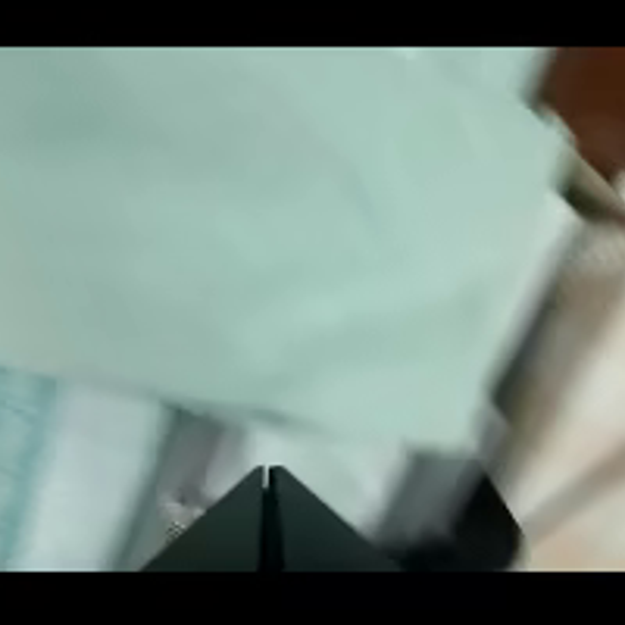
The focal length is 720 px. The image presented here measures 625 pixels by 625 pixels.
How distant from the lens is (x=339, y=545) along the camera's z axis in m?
0.141

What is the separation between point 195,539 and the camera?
0.141 m

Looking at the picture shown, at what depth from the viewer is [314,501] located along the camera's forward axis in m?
0.166

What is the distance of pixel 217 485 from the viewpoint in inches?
16.59

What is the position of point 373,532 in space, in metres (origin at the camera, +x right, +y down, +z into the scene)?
(0.040, 0.146, 0.472)

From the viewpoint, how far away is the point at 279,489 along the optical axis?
0.175 m

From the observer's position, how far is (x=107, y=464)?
0.395 metres

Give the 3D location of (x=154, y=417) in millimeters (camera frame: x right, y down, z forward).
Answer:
(-88, 58, 392)

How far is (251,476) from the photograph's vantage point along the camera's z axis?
0.186 m

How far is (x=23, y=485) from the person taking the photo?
0.385 meters

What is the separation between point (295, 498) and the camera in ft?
0.550
